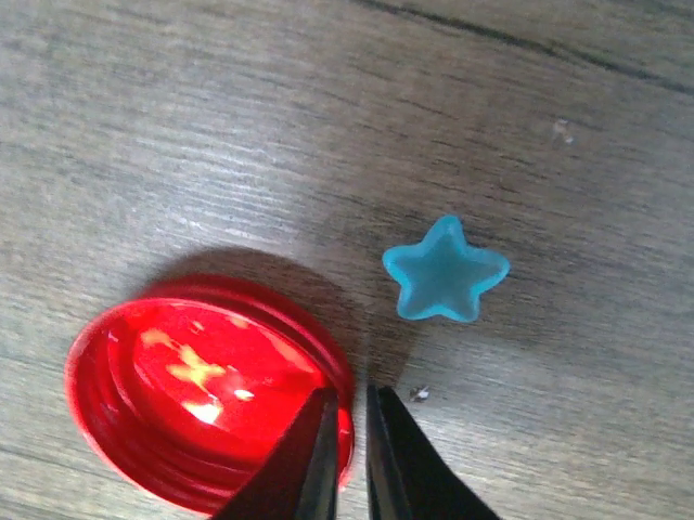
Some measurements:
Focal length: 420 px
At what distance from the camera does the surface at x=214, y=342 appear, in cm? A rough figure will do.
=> 9
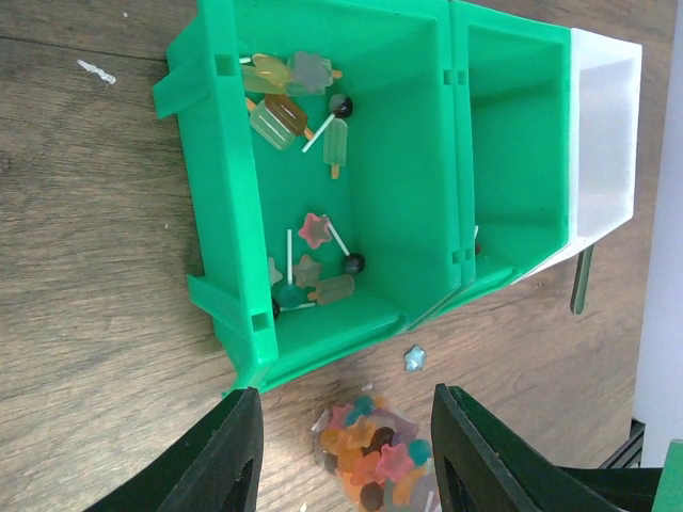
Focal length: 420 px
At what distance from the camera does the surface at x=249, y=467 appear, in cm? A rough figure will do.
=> 8
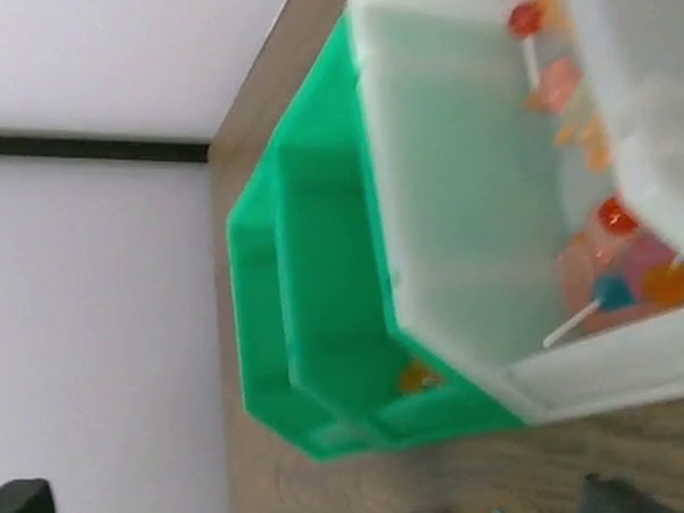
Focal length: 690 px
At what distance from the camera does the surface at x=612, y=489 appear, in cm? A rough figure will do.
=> 9
